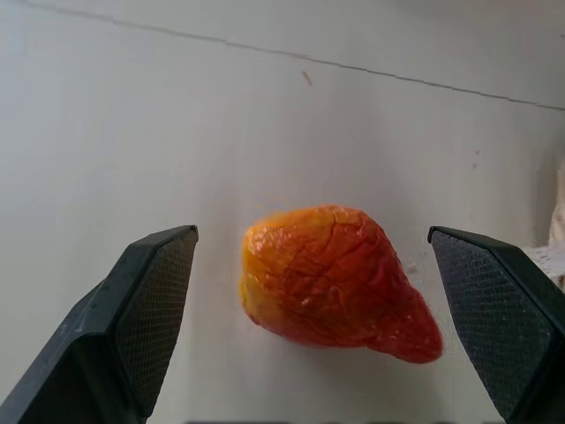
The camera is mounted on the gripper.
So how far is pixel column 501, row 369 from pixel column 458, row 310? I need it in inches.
About 0.8 in.
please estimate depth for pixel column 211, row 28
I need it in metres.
About 0.206 m.
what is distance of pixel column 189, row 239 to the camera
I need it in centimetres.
About 9.9 cm.
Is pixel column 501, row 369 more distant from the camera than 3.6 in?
No.
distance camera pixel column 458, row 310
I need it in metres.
About 0.088 m.
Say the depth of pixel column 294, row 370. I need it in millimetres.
About 124 mm.
